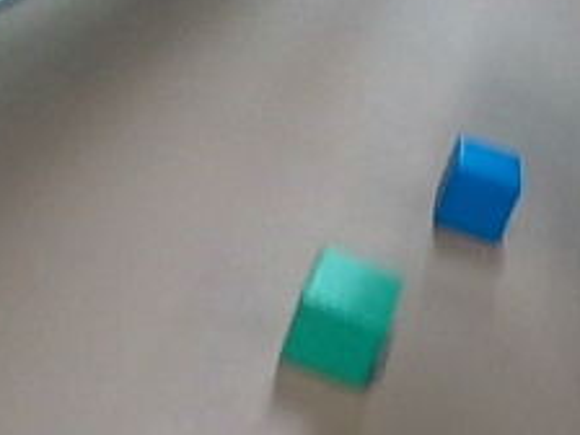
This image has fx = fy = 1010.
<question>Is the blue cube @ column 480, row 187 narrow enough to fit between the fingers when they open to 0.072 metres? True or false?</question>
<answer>true</answer>
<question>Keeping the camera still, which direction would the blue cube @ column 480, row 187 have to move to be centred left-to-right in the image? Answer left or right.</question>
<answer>left</answer>
